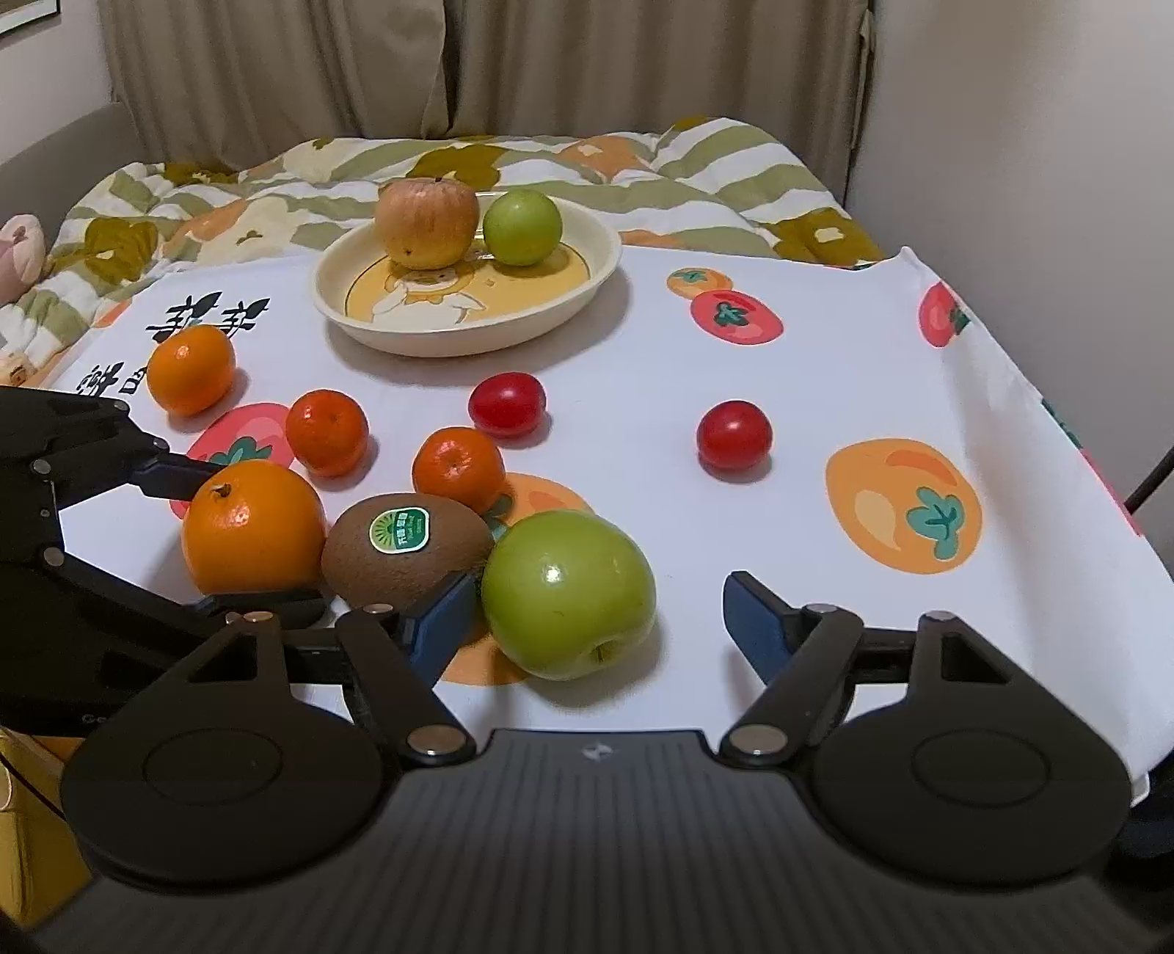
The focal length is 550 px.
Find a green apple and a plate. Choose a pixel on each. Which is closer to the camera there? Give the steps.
Green apple: pixel (569, 588), depth: about 13.1 cm
Plate: pixel (352, 286), depth: about 33.5 cm
Comparison: 13.1 < 33.5
Answer: green apple
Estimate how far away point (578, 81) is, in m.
1.133
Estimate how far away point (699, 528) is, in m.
0.221
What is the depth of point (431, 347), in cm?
26.6
